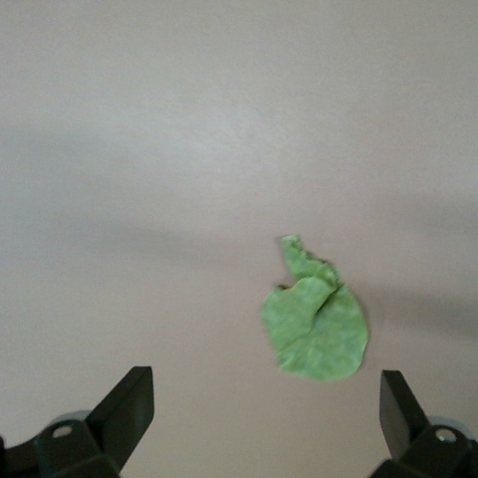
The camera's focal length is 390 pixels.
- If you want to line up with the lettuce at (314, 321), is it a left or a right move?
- Right
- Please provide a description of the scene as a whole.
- A single crumpled, green, leaf-like item resembling lettuce lies on a plain, pale surface. Two black gripper fingers are visible at the lower left and lower right corners. Soft shadows fall across the otherwise empty surface.
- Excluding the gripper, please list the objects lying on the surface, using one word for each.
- Lettuce
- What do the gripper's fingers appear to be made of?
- They appear to be made of a hard, rigid material such as plastic or metal.
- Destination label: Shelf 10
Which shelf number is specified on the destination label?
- Shelf 10
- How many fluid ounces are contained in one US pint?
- 16 US fluid ounces
